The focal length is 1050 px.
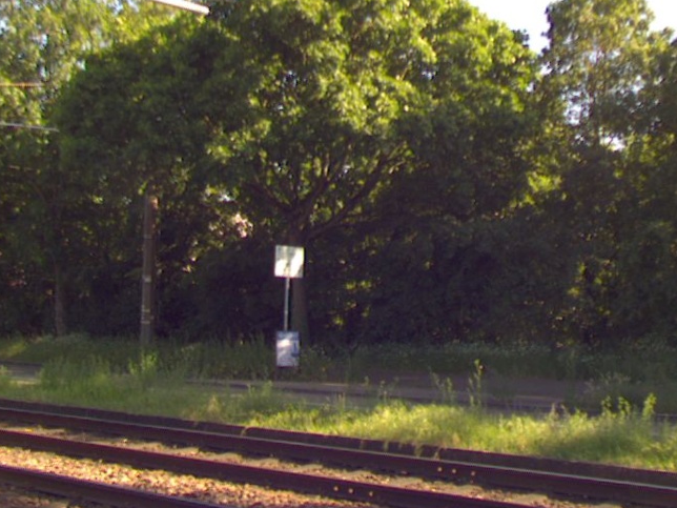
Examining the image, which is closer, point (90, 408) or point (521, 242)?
point (90, 408)

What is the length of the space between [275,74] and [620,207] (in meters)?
9.86

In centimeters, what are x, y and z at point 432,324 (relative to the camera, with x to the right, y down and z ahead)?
(259, 190, 2906)

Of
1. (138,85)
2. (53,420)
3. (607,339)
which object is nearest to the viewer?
(53,420)

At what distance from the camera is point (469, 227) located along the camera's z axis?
29.0m

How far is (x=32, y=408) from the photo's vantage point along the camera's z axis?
15704mm

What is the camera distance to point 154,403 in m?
14.5

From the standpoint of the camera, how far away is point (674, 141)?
27.1 m

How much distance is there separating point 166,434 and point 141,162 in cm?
2105

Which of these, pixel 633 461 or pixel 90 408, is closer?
pixel 633 461

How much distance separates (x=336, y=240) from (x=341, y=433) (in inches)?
1036

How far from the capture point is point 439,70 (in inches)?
1226

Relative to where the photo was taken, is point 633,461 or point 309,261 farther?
point 309,261

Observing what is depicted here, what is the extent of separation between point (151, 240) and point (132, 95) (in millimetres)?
9610

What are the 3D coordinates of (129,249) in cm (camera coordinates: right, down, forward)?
(-758, -12, 3802)

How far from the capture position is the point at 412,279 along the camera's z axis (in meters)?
29.4

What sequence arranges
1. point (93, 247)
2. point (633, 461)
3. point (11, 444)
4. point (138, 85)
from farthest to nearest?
point (93, 247) → point (138, 85) → point (11, 444) → point (633, 461)

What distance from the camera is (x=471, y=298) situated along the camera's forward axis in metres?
29.4

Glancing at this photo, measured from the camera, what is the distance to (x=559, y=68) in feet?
105

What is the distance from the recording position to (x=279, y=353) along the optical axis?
31.8 meters

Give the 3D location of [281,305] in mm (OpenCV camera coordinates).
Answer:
(-1816, 1588, 32826)

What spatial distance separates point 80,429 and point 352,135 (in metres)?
13.8

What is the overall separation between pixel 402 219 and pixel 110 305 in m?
12.3
